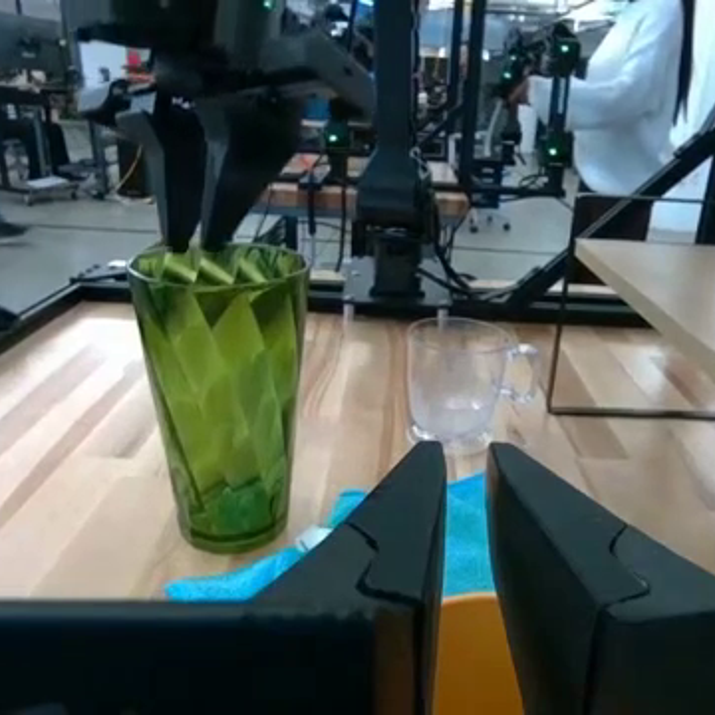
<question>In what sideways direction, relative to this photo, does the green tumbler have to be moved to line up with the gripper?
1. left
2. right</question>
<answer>2.</answer>
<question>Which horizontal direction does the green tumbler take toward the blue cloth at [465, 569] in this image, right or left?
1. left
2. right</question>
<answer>2.</answer>
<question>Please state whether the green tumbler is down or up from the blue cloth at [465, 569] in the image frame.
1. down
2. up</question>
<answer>2.</answer>
